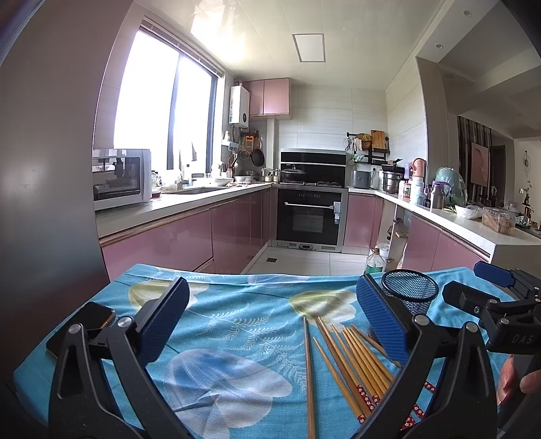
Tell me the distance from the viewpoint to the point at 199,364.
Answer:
Approx. 8.0 inches
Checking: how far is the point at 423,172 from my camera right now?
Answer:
Approx. 55.9 inches
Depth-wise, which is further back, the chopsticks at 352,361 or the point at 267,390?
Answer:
The chopsticks at 352,361
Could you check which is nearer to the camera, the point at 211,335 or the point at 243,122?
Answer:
The point at 211,335
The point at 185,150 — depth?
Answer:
Approx. 57.0 inches
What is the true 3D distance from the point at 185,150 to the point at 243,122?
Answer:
Approx. 51.3 inches
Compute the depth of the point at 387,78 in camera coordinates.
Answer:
Approx. 74.6 inches
